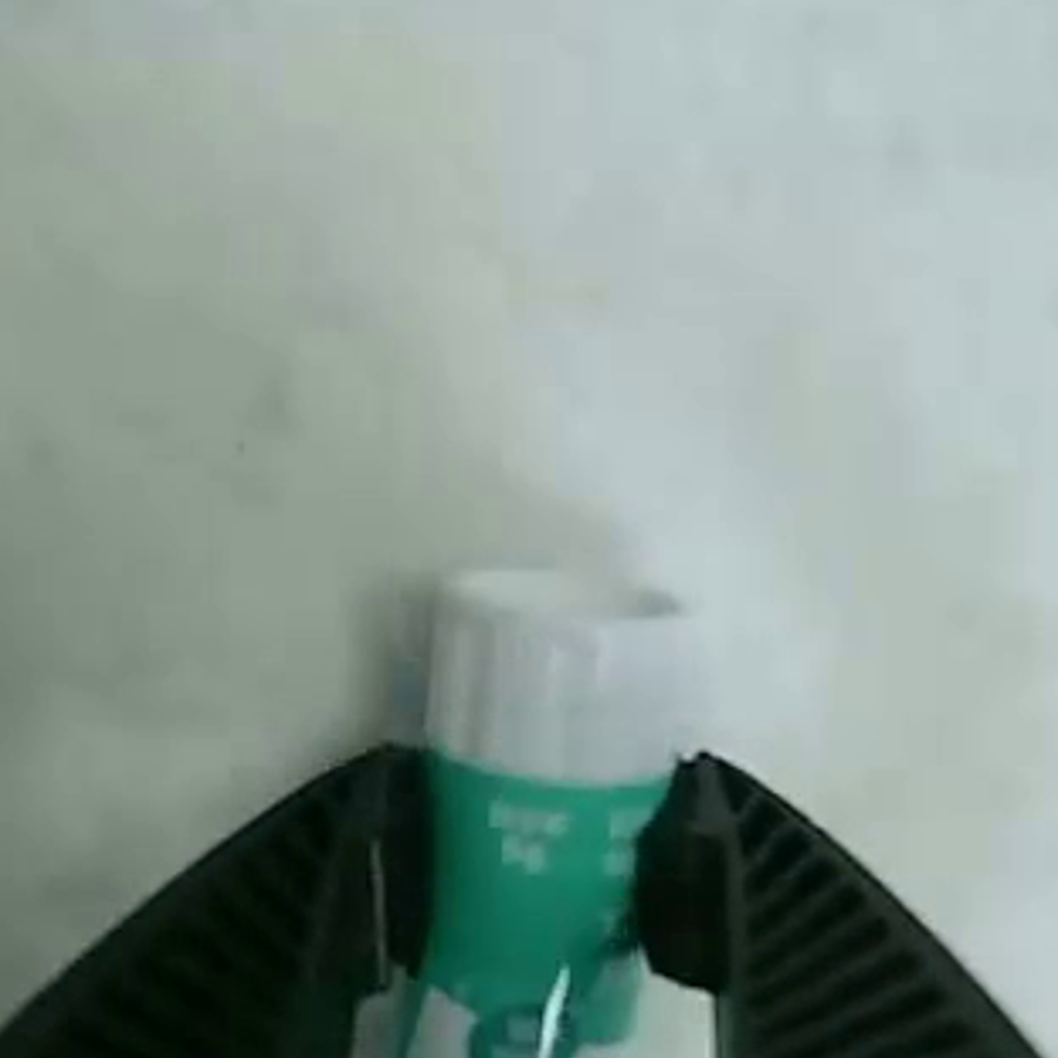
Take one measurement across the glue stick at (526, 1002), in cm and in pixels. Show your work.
Physical span ≈ 2.0 cm
Endpoints: (410, 990), (632, 1013)
Apparent span = √((632 - 410)² + (1013 - 990)²) = 223 px
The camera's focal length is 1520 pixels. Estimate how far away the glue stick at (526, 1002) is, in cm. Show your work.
Depth = focal length · physical span / apparent span = 1520 · 2.0 / 223 = 13.6 cm
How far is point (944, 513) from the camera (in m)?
0.141
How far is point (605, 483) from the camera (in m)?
0.143
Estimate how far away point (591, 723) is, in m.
0.126
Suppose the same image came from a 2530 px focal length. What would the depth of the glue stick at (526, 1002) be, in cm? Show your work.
Depth = focal length · physical span / apparent span = 2530 · 2.0 / 223 = 22.7 cm
